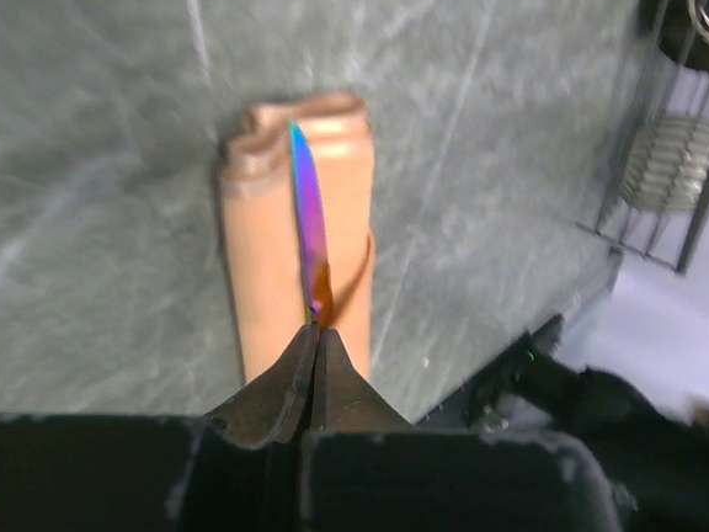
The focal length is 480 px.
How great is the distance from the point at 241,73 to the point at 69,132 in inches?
2.87

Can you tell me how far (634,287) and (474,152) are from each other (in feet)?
1.822

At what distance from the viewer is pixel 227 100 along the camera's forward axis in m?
0.203

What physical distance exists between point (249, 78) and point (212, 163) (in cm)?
3.9

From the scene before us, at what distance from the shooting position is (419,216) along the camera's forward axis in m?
0.335

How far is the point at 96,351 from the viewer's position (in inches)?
8.00

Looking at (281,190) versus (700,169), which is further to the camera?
(700,169)

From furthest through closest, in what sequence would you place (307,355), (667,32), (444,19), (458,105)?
(667,32) > (458,105) > (444,19) > (307,355)

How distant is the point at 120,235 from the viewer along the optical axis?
19.2cm

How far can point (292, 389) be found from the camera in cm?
9.1

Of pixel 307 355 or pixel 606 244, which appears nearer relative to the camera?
pixel 307 355

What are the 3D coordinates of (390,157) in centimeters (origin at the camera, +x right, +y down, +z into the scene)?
(2.1, -6.5, 29.0)

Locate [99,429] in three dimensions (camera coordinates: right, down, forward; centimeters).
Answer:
(-1.8, 1.1, 3.3)

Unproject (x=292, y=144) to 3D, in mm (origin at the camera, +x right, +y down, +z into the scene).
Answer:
(-28, -54, 215)

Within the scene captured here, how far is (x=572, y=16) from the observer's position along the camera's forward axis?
37.6cm

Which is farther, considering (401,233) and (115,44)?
(401,233)

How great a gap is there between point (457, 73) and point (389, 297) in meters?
0.154

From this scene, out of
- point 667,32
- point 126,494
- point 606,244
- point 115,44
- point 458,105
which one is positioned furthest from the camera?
point 606,244

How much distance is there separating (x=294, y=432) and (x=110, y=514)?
0.044 metres

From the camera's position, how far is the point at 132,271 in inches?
7.92

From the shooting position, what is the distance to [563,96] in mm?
417

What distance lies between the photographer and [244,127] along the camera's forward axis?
0.700 feet

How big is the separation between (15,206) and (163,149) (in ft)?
0.185
